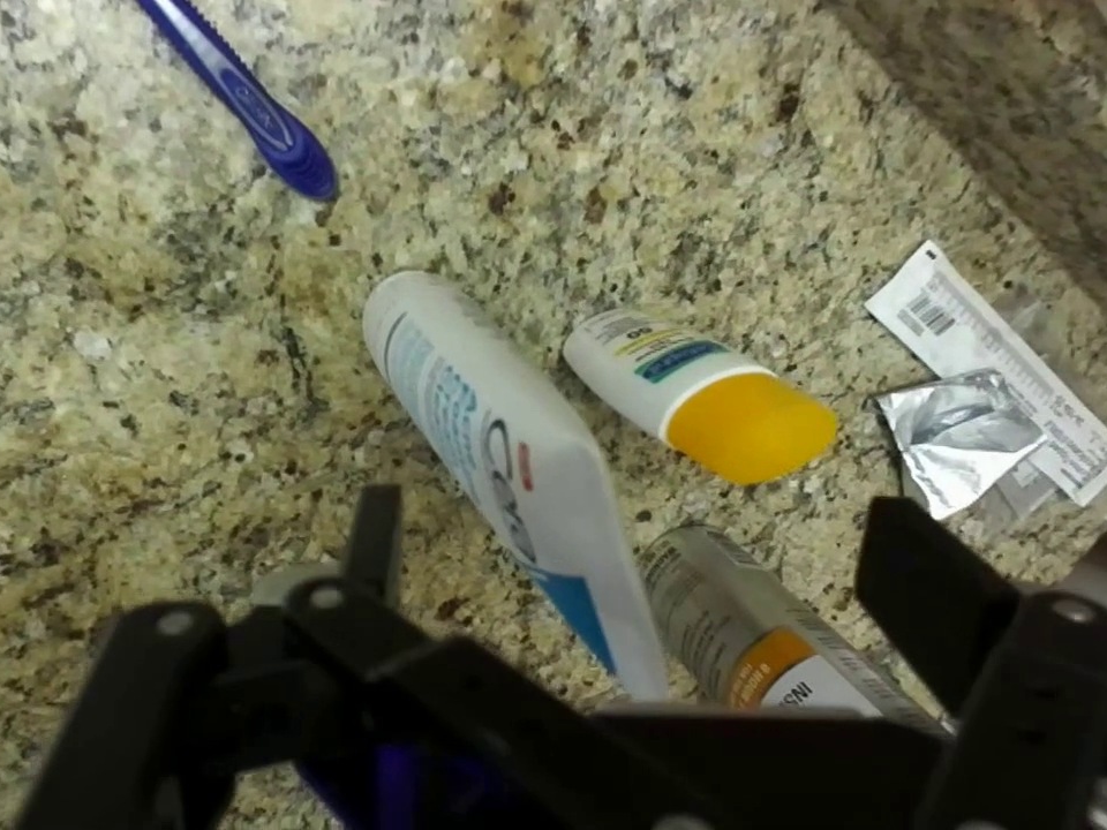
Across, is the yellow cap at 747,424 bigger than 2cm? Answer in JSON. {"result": true}
